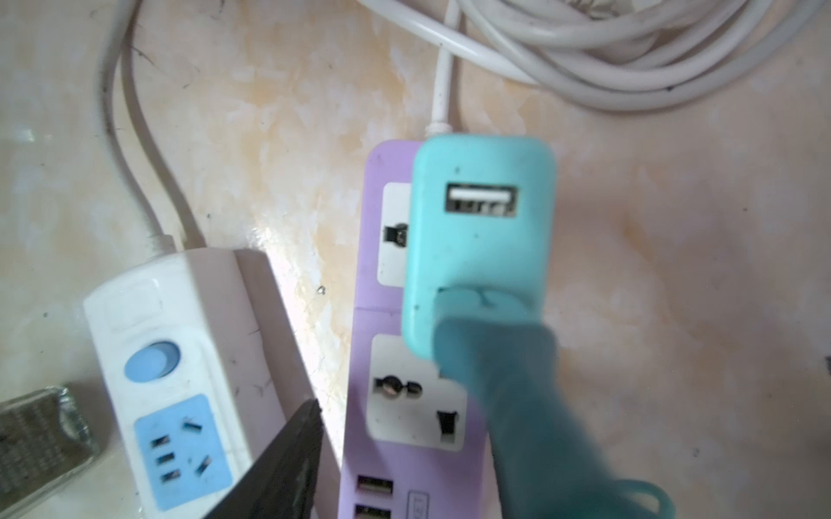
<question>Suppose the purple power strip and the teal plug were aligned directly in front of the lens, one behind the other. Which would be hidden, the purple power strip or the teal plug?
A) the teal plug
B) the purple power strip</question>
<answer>B</answer>
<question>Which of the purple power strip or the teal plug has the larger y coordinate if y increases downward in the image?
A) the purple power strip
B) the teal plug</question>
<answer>A</answer>
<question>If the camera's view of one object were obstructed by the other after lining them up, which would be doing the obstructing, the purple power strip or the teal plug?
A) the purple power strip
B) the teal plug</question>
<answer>B</answer>
